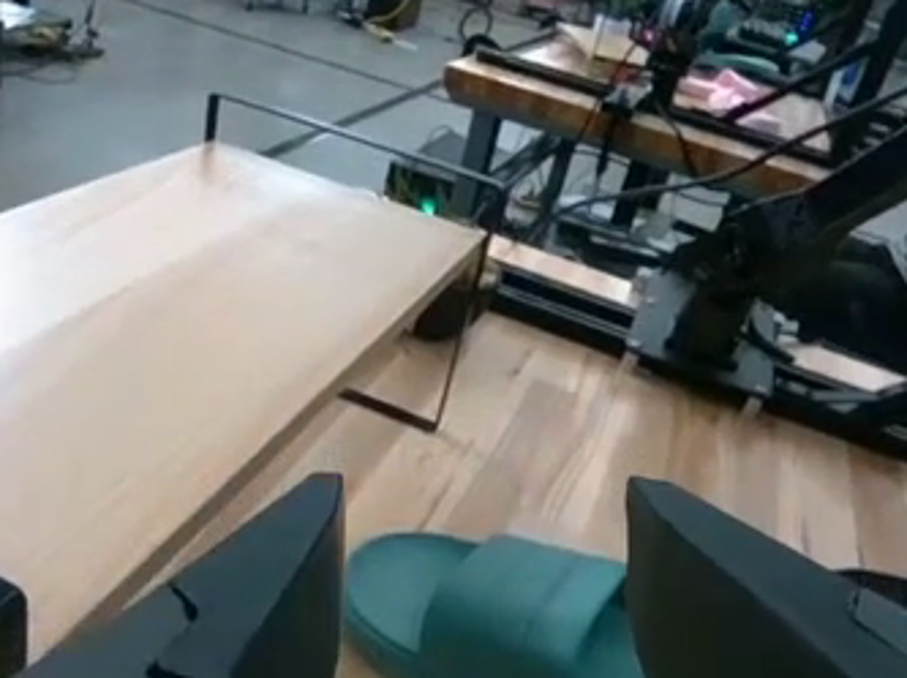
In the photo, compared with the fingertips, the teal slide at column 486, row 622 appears lower.
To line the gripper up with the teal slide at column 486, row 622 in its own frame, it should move 2.1 cm right and 19.5 cm down.
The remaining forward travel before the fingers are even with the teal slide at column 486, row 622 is 24.8 cm.
